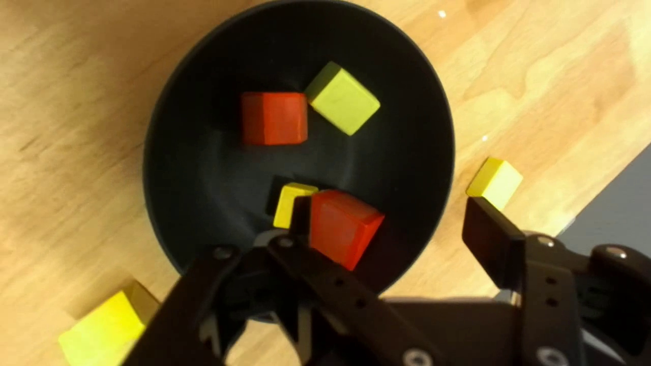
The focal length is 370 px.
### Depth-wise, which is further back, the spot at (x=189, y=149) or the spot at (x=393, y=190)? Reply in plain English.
I'd go with the spot at (x=393, y=190).

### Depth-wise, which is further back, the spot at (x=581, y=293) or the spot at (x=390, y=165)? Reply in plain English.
I'd go with the spot at (x=390, y=165).

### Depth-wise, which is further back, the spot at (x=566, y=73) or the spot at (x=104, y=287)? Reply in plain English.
I'd go with the spot at (x=566, y=73).

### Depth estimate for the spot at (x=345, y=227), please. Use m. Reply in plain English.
Roughly 0.23 m from the viewpoint.

